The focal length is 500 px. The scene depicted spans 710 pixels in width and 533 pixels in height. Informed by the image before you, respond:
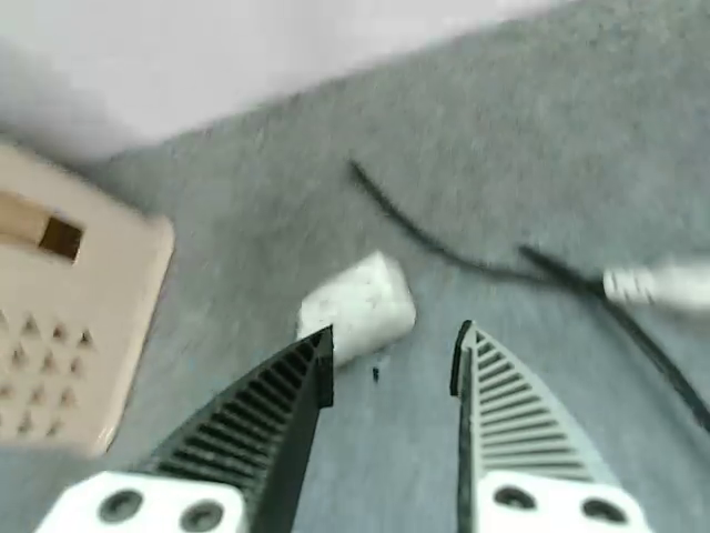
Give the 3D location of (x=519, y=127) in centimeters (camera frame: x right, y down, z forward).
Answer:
(7.7, -5.9, 22.4)

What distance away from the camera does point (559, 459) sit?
8.2 centimetres

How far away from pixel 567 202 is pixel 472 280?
0.049 m

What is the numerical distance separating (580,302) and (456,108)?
109 mm

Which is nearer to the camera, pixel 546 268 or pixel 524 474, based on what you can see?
pixel 524 474

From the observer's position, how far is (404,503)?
7.40 inches

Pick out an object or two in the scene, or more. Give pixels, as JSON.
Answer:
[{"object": "beige perforated box", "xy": [68, 322]}, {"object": "white connector block", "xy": [357, 309]}]

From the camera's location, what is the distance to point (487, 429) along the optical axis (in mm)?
90

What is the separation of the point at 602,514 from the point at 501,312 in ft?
0.418

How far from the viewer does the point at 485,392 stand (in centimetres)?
10.0

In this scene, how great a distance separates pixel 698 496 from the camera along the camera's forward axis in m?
0.151

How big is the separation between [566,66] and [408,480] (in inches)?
7.27

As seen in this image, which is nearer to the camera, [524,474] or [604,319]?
[524,474]

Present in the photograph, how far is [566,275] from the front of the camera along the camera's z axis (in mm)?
192

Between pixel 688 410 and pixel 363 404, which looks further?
pixel 363 404

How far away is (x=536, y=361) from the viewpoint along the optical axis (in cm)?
18.4

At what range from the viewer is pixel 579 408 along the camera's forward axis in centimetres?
17.3

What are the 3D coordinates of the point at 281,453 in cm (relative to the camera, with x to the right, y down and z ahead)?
(-1.2, 3.4, 9.1)
